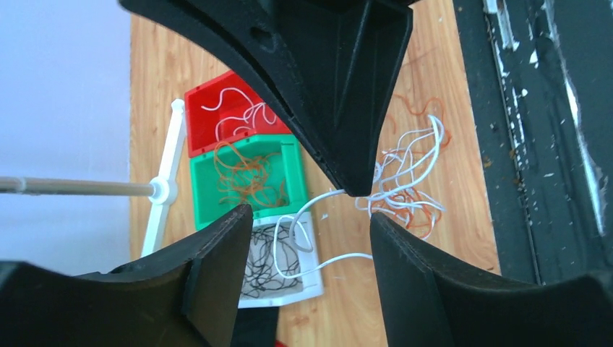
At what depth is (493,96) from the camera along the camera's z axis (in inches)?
15.87

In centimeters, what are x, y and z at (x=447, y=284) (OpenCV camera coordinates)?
(2.8, 2.2, 6.5)

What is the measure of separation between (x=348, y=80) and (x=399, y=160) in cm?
33.7

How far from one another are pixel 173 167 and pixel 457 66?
1.763 ft

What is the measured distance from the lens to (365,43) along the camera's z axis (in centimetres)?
13.0

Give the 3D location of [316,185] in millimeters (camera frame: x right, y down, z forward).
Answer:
(7, 14, 497)

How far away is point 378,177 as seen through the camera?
45.1 cm

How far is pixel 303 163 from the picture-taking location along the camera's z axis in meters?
0.51

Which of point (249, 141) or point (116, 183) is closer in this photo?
point (249, 141)

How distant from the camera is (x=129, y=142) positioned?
2.367ft

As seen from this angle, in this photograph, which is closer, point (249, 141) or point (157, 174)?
point (249, 141)

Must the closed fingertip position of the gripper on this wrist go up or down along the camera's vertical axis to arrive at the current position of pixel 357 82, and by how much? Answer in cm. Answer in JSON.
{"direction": "up", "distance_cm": 5.8}

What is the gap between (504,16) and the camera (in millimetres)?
401

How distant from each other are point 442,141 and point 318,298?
0.29 metres

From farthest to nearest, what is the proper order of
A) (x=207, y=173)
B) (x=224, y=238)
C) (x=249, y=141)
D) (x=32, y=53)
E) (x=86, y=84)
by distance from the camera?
1. (x=86, y=84)
2. (x=32, y=53)
3. (x=207, y=173)
4. (x=249, y=141)
5. (x=224, y=238)

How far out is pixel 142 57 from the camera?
0.73m

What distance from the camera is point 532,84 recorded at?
37.9 centimetres

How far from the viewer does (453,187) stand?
40.7 cm

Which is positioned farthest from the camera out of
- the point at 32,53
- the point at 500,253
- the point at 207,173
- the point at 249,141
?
the point at 32,53

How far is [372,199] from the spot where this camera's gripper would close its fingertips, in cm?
30.4

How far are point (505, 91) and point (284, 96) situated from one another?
382 millimetres

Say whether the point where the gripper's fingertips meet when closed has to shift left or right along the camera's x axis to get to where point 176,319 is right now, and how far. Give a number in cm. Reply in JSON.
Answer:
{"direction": "left", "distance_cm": 2.9}

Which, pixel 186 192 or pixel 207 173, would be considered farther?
pixel 186 192

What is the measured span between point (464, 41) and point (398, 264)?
1.416ft

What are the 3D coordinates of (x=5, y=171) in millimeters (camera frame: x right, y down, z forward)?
(-512, -8, 516)

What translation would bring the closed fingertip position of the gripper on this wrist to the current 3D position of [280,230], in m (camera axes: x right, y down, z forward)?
(-0.052, 0.069, 0.363)
